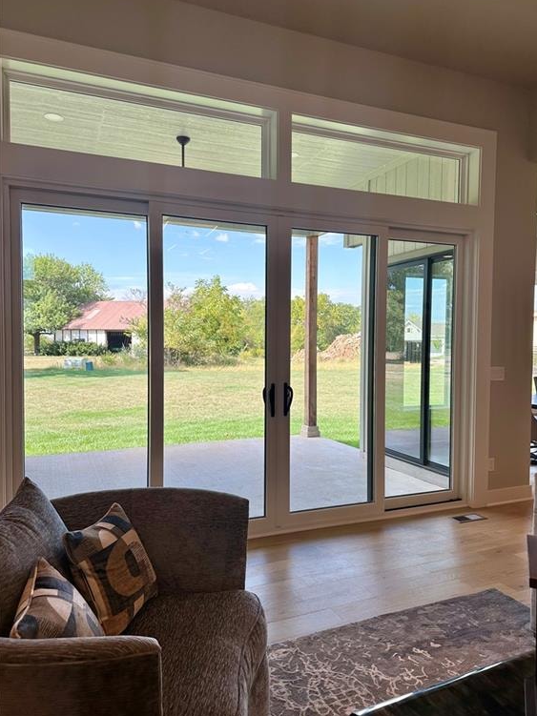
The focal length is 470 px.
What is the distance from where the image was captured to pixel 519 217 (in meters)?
4.09

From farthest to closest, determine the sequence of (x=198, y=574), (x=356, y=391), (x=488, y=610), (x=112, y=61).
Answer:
(x=356, y=391), (x=112, y=61), (x=488, y=610), (x=198, y=574)

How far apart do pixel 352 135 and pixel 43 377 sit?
112 inches

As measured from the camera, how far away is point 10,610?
109 cm

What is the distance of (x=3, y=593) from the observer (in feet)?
3.62

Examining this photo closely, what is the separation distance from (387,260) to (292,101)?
1.38 metres

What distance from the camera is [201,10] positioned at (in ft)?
9.82

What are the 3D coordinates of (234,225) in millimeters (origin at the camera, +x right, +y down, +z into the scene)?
(-242, -934, 3278)

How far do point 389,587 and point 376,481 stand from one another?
1142mm

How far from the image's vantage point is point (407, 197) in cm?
367

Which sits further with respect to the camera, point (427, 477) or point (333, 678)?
point (427, 477)

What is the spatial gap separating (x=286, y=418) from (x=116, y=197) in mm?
1878

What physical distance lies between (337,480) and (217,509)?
2132mm

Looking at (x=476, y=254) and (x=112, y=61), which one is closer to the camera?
(x=112, y=61)

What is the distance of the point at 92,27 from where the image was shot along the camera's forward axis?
2.79 m

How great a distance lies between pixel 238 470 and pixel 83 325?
147 centimetres

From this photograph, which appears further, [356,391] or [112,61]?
[356,391]

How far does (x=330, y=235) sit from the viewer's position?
3.54m

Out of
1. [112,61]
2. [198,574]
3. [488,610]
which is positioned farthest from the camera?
[112,61]

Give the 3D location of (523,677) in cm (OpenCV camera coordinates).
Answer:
(74, 93, 136)

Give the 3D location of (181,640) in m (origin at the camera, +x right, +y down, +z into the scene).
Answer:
(-0.25, 0.82, 1.35)

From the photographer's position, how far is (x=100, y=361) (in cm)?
303

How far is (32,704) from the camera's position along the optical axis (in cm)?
90
